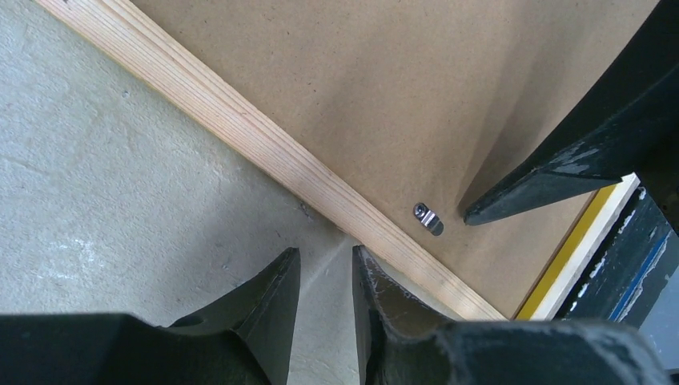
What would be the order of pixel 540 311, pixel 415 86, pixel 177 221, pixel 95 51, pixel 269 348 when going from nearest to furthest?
pixel 269 348 → pixel 95 51 → pixel 177 221 → pixel 415 86 → pixel 540 311

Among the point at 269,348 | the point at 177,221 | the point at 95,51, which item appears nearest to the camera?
the point at 269,348

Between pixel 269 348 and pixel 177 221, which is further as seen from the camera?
pixel 177 221

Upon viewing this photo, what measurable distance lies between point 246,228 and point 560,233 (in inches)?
7.77

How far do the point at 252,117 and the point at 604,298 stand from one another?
314mm

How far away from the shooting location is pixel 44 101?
10.2 centimetres

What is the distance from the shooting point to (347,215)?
141mm

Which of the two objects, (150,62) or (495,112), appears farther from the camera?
(495,112)

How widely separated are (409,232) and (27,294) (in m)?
0.145

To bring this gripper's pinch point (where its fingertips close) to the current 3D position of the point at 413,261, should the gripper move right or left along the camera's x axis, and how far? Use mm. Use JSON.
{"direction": "right", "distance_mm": 40}

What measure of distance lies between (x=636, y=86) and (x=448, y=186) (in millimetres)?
80

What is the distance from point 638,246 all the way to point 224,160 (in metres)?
0.335

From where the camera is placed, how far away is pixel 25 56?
0.321ft

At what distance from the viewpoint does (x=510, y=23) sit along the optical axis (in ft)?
0.541

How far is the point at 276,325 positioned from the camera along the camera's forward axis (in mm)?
89

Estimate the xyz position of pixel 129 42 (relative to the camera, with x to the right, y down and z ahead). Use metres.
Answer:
(-0.065, -0.046, 0.103)

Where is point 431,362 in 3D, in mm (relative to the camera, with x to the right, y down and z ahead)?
(9, 17, 35)

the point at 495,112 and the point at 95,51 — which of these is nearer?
the point at 95,51

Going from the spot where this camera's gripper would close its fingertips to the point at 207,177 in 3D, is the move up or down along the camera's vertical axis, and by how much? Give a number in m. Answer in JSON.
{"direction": "up", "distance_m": 0.032}

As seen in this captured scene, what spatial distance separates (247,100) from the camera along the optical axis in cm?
11.9

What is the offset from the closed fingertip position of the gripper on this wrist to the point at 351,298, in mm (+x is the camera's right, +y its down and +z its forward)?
(11, 26, 22)

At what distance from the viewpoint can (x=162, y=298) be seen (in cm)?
13.0

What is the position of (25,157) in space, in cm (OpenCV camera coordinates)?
(-9.7, -1.2, 10.3)

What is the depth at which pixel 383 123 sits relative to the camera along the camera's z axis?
146mm

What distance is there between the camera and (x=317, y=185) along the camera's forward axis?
0.133 m

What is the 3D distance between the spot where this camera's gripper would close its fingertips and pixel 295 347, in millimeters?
52

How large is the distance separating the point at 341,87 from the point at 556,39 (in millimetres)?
130
